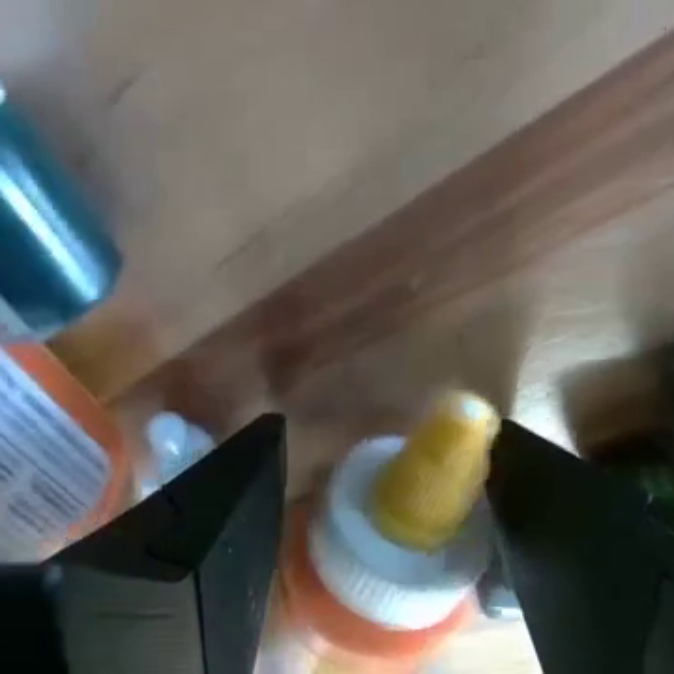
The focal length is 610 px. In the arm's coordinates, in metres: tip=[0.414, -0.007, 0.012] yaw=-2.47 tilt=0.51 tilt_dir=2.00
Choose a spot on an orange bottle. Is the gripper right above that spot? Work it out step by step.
Orange bottle: pixel (384, 534)
Where the gripper would land: (397, 448)
Gap right in the image ≈ -0.001 m
Gap up in the image ≈ 0.002 m
Image right, in the arm's axes = (cos(yaw), sin(yaw)) = (cos(-2.47), sin(-2.47)) = (-0.783, -0.622)
Image up, in the arm's axes = (-sin(yaw), cos(yaw)) = (0.622, -0.783)
Move = gap right × image right + gap up × image up = -0.001 × (-0.783, -0.622) + 0.002 × (0.622, -0.783) = (0.002, -0.001) m
Target = tip + move = (0.414, -0.007) + (0.002, -0.001) = (0.416, -0.008) m
Length of the move = √(0.002² + (-0.001)²) = 0.002 m
Lined up (within 0.02 m)? 0.002 < 0.02, so yes
